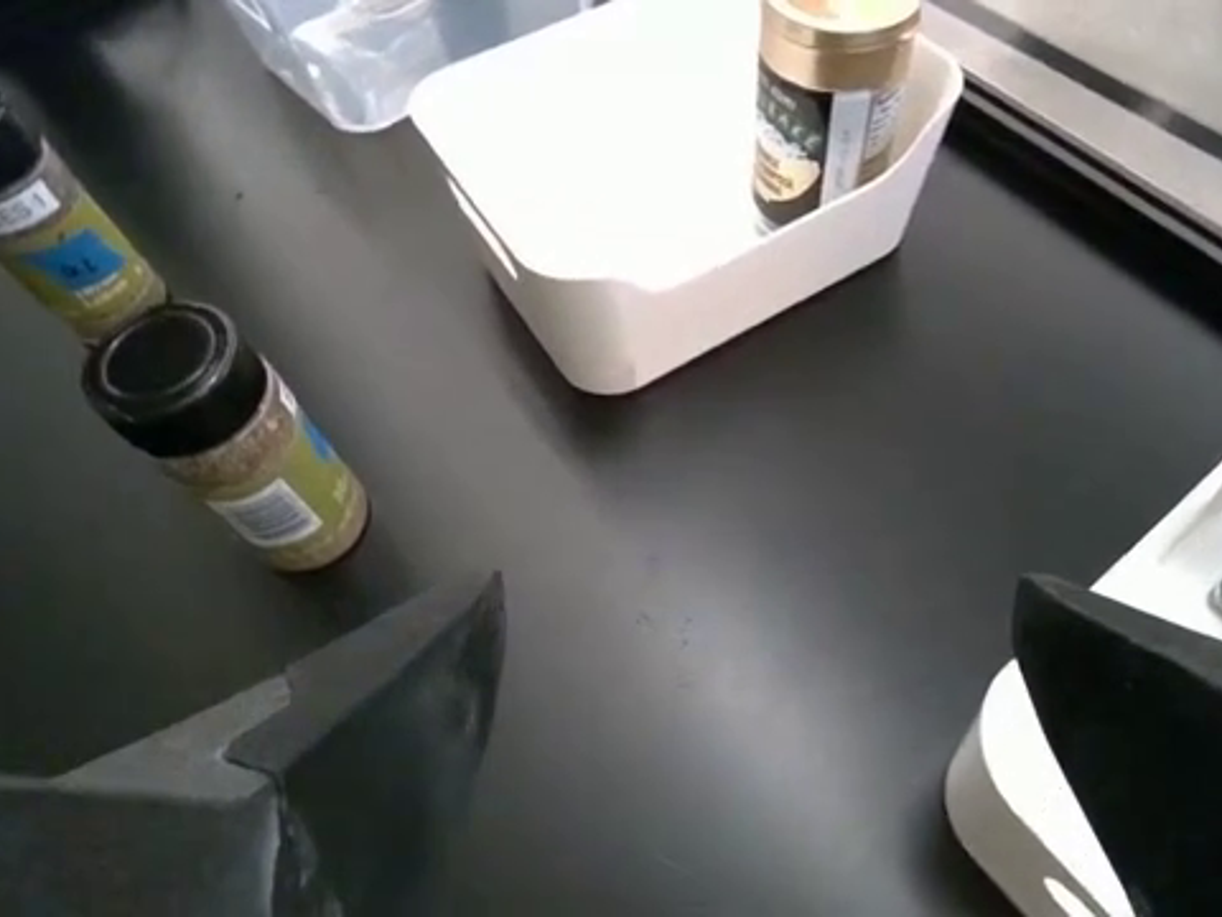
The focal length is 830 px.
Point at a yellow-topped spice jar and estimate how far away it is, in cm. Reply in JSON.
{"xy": [833, 67], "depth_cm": 30.0}
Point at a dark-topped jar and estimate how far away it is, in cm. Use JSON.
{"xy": [187, 393], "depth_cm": 23.1}
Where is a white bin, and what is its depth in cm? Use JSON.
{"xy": [589, 126], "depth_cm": 38.5}
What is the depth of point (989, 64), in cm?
43.8
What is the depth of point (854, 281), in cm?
38.6
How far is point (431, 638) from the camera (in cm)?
8.4
